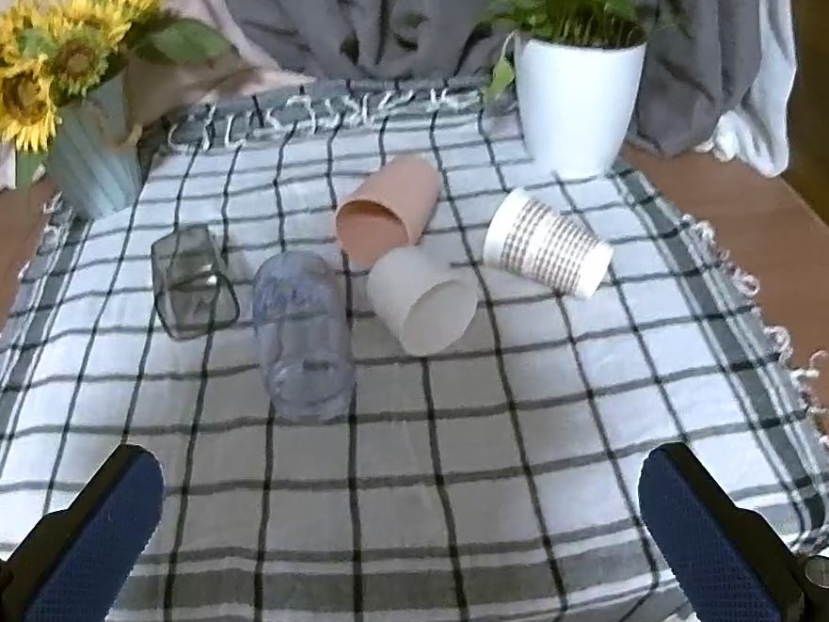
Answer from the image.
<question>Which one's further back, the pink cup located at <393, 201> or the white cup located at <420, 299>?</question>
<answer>the pink cup</answer>
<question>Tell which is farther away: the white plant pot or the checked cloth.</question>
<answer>the white plant pot</answer>
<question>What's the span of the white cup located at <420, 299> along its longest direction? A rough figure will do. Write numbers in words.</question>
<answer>three inches</answer>
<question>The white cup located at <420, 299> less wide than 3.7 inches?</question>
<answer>yes</answer>
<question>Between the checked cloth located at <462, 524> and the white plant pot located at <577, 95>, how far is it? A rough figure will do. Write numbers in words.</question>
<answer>sixteen inches</answer>
